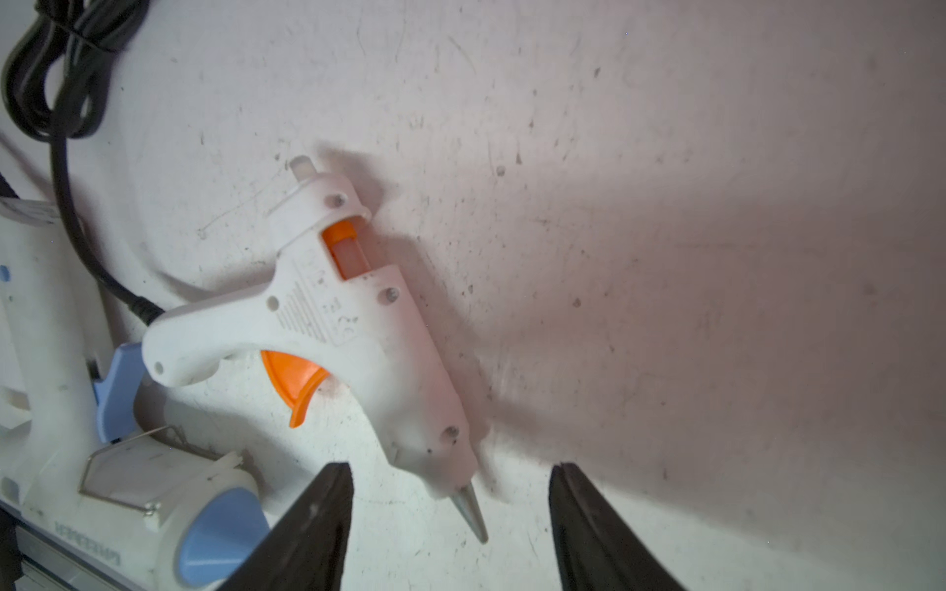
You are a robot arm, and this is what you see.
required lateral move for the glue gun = left
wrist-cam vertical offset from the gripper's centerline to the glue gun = 4 centimeters up
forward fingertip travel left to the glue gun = 3 centimeters
